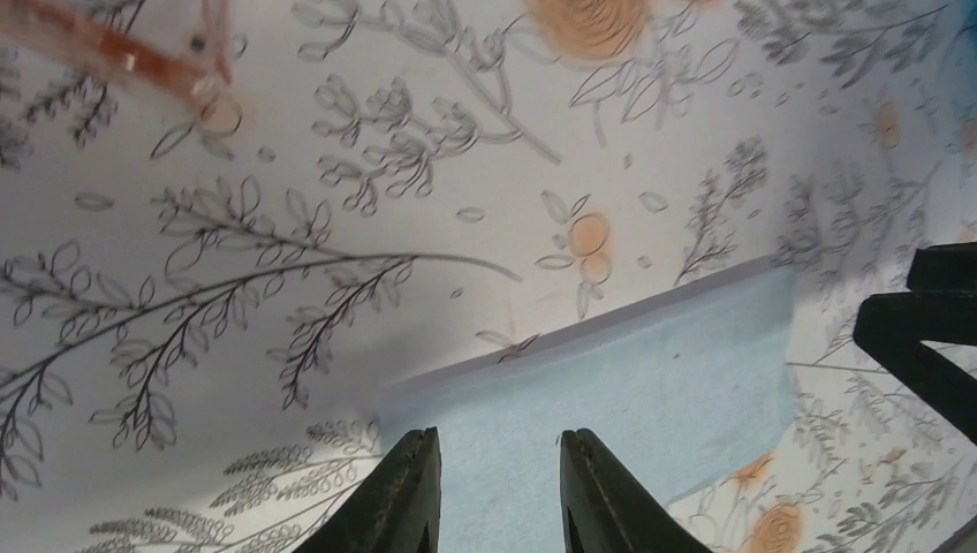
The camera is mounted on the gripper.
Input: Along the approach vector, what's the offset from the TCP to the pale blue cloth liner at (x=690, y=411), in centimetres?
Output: The fingertips would come level with the pale blue cloth liner at (x=690, y=411) after a forward move of 5.6 cm.
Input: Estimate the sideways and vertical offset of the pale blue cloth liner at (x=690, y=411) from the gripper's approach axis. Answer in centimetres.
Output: To center the pale blue cloth liner at (x=690, y=411) on the tool axis, the gripper moves 6.2 cm to the right and 3.7 cm down.
